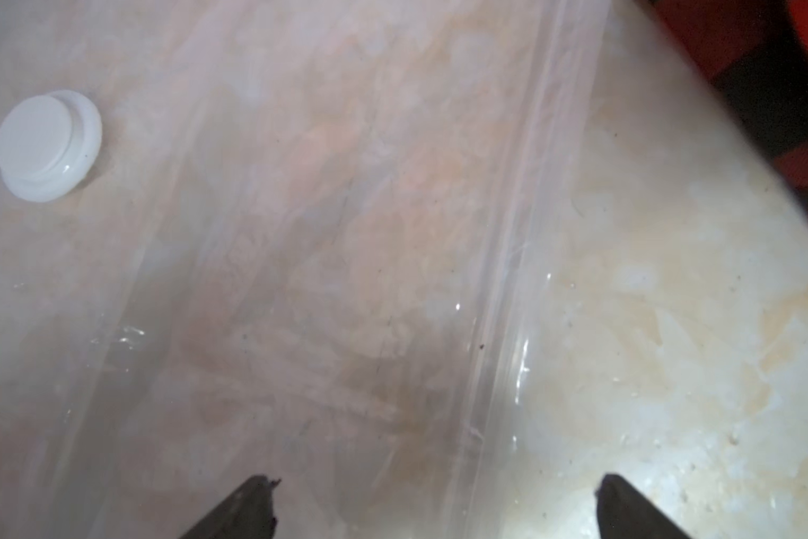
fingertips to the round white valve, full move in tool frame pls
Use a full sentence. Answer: Relative to the jaws and in their own frame, the round white valve is 7.4 inches to the left, 3.0 inches up and 5.0 inches forward.
